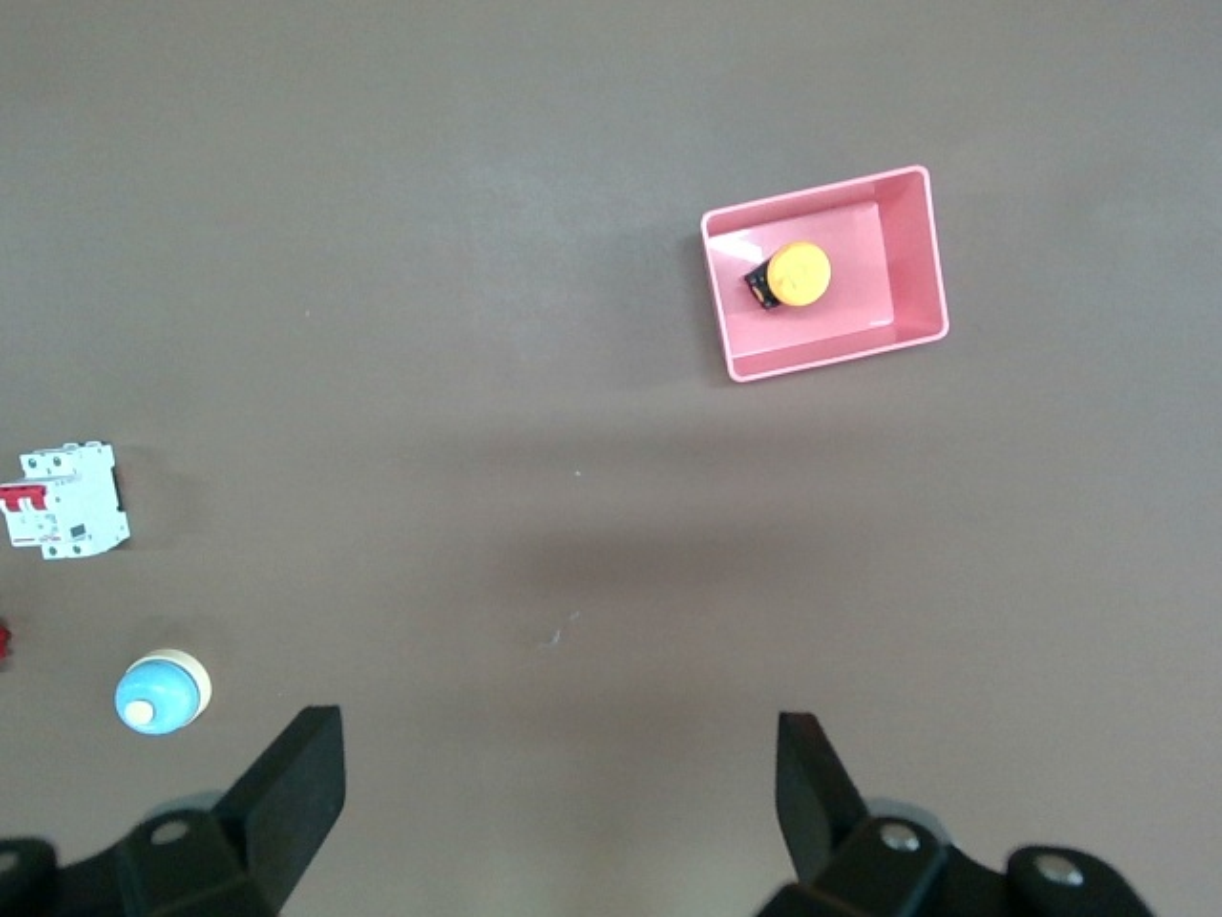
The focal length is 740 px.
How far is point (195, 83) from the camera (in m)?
0.507
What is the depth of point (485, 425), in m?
0.553
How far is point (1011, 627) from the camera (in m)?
0.584
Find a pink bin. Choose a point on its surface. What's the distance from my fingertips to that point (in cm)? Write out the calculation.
Where the fingertips would meet: pixel (567, 730), depth ≈ 16.4 cm
Pink bin: pixel (884, 300), depth ≈ 53.5 cm
Ahead = object depth − fingertip depth = 53.5 − 16.4 = 37.1 cm
Right of the fingertips ≈ 20.6 cm
Down from the fingertips ≈ -17.6 cm
Distance = √(ahead² + right² + down²) = √(37.1² + 20.6² + (-17.6)²) = 45.9 cm
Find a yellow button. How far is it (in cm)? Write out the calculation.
Location: (799, 268)
Opposite edges: (768, 273), (829, 273)
Apparent span = 829 − 768 = 61 px
Actual span ≈ 3.8 cm
Distance from the camera = focal length × actual span / apparent span = 740 × 3.8 / 61 = 46.1 cm
